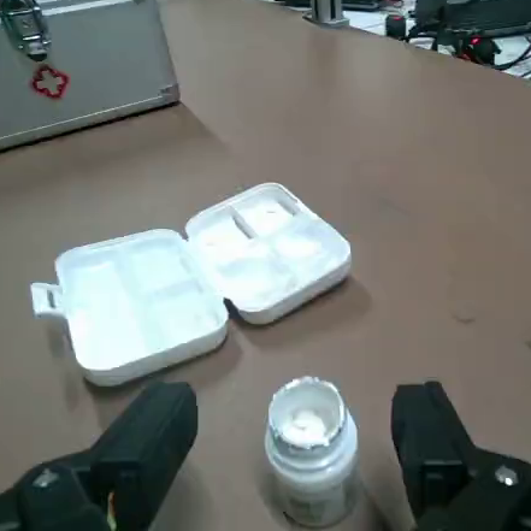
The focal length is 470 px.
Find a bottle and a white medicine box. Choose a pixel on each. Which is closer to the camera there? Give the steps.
Bottle: at (312, 428), depth ≈ 15.7 cm
White medicine box: at (137, 296), depth ≈ 26.2 cm
Comparison: 15.7 < 26.2
Closer: bottle
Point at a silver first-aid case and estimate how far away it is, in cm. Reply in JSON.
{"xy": [52, 48], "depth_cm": 43.4}
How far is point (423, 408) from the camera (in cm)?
12.6
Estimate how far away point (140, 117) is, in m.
0.512
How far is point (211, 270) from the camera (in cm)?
27.7
